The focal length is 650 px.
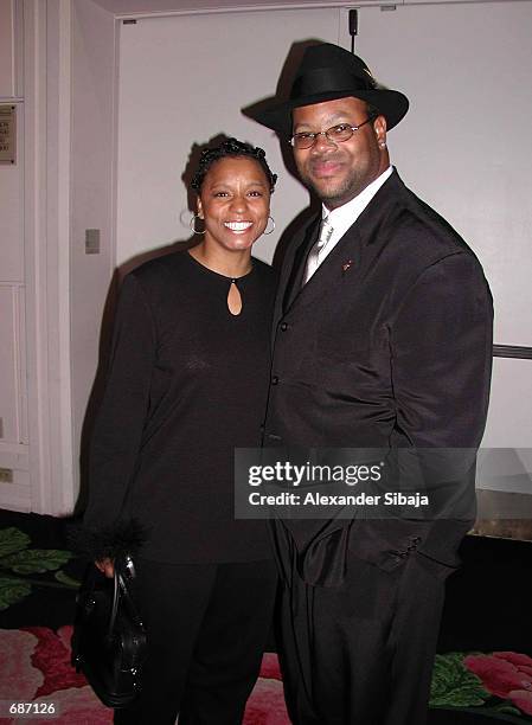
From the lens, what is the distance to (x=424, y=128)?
2.70 m

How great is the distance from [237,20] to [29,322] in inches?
62.1

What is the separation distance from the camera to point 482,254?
109 inches

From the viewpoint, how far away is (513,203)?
2.70 meters

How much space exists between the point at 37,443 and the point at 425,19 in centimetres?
245

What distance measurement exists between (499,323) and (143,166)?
5.73ft

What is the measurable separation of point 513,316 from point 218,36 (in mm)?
1758

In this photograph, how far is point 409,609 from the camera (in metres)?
1.26

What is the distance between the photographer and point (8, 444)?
298 centimetres

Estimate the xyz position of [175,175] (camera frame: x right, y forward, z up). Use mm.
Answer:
(-410, 2941, 850)

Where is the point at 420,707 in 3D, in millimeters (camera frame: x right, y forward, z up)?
(321, 1344, -719)

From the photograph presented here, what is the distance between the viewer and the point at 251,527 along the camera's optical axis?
139 cm

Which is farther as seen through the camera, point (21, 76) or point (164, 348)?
point (21, 76)

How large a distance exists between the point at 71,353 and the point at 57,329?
0.12 m

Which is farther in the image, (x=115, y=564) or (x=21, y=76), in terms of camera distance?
(x=21, y=76)

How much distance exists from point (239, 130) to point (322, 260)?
172cm

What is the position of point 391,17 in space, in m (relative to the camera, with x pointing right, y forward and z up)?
(0.51, 2.63, 1.41)

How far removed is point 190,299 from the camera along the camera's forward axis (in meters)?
1.35

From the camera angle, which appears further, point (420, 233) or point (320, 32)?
point (320, 32)

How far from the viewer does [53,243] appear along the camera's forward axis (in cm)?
272

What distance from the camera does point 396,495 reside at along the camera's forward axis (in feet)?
4.00
